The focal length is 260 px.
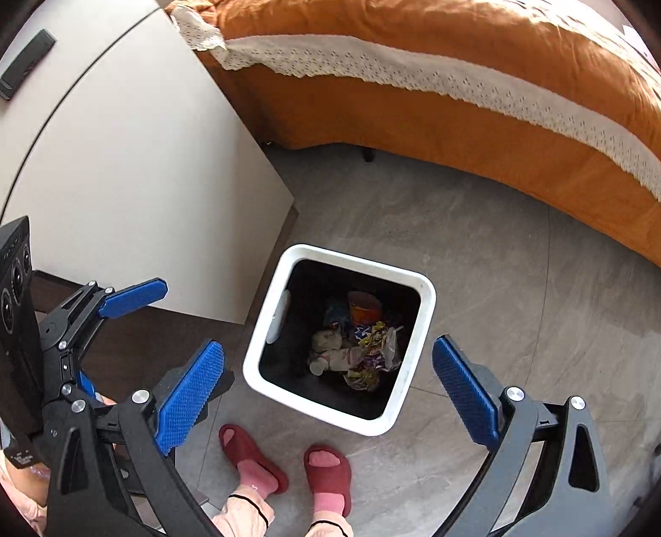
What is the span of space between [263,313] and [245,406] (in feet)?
1.39

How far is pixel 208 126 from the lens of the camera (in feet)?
1.00

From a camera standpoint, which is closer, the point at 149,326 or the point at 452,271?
the point at 452,271

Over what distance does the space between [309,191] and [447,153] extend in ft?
1.29

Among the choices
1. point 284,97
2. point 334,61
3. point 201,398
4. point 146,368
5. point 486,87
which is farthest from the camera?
point 146,368

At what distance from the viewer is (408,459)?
47.2 centimetres

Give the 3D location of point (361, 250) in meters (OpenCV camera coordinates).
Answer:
(0.075, -0.045, 0.638)

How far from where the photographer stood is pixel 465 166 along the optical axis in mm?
486

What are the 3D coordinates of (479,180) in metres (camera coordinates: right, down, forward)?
(0.418, -0.247, 0.613)

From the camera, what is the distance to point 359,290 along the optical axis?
42.5 cm

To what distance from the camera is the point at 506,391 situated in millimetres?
65

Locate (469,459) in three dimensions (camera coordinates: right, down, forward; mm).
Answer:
(339, 462, 434)

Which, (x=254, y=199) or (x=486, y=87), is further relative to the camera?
(x=254, y=199)

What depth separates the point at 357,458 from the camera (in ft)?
1.64

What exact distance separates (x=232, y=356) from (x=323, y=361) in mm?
287

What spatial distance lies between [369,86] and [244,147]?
0.791ft

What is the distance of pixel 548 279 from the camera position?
50.1 centimetres

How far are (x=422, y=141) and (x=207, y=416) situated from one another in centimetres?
88.4

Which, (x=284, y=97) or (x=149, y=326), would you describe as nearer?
(x=284, y=97)

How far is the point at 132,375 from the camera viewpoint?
0.67m

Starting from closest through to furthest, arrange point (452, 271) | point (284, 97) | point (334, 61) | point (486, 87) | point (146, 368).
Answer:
point (486, 87) < point (334, 61) < point (284, 97) < point (452, 271) < point (146, 368)

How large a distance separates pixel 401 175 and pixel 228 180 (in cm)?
47.3

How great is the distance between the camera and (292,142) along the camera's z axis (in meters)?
0.60
